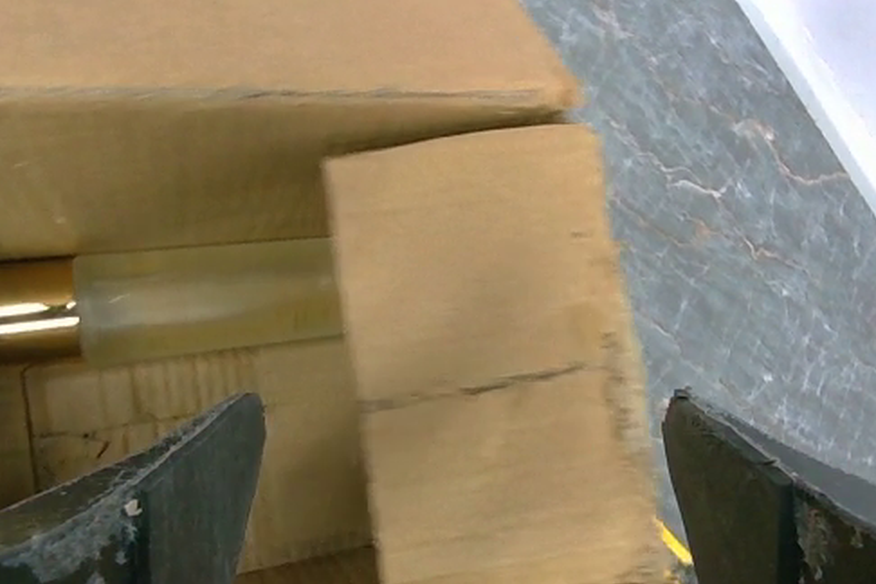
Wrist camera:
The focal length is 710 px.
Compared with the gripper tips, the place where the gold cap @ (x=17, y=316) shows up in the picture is higher.
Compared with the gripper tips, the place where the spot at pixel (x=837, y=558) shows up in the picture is lower.
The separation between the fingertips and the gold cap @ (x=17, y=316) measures 193 mm.
